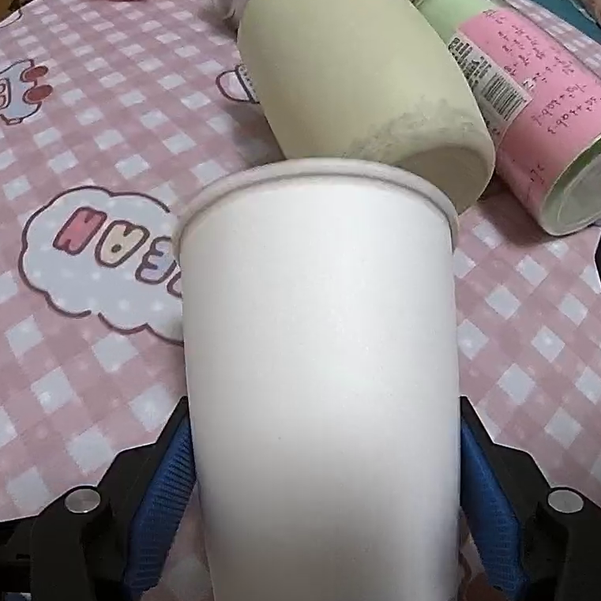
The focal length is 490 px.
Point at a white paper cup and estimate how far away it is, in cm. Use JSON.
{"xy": [320, 331], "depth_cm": 8.9}
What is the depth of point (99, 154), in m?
0.196
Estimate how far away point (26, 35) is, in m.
0.256
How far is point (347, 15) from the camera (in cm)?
15.4
